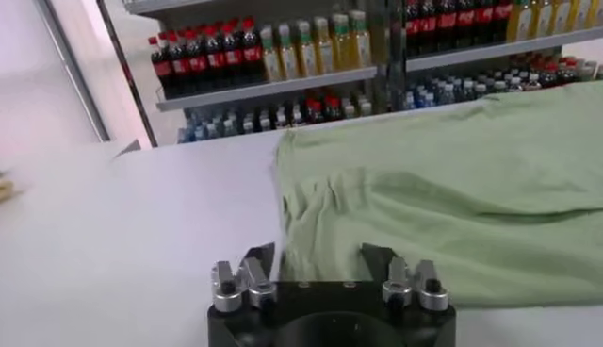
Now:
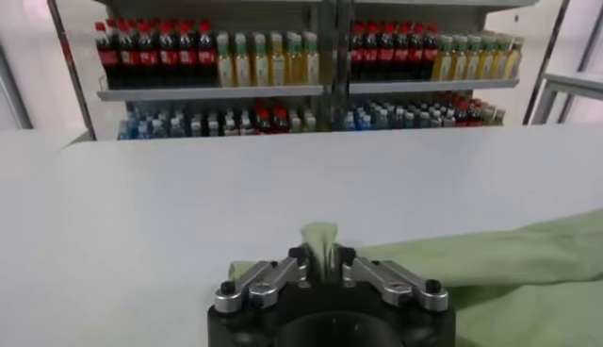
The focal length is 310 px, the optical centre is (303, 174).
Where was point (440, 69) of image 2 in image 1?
[517, 27]
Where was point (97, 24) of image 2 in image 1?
[150, 39]
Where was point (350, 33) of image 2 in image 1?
[402, 4]
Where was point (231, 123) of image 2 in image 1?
[282, 118]
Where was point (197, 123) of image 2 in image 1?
[249, 123]
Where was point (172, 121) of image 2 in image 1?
[225, 123]
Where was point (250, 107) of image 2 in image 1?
[301, 100]
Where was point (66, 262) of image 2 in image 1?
[91, 291]
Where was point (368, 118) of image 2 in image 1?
[431, 96]
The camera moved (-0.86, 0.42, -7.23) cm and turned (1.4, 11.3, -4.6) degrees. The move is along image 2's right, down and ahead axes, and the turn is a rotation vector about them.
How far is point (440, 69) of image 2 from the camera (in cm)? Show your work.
In image 1: (517, 27)
Lens distortion: small
With the camera's turn undone = (517, 27) rotated by (-1.4, -11.3, 4.6) degrees = (444, 64)
Disparity in y = 64 - 69 = -5 px, too small to triangulate
Depth: about 143.9 cm
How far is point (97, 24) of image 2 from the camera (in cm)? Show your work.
In image 1: (150, 39)
Lens distortion: small
With the camera's turn undone = (150, 39) rotated by (-1.4, -11.3, 4.6) degrees = (80, 16)
Disparity in x = 80 - 97 = -17 px
Pixels from centre = 80 - 303 = -223 px
Depth = (focal length * move right - pixels from centre * move ahead) / disparity = (310 * (-0.86) - (-223) * (-7.23)) / (-17) = (-266.6 - 1612.29) / (-17) = -1878.89 / (-17) = 110.5 cm
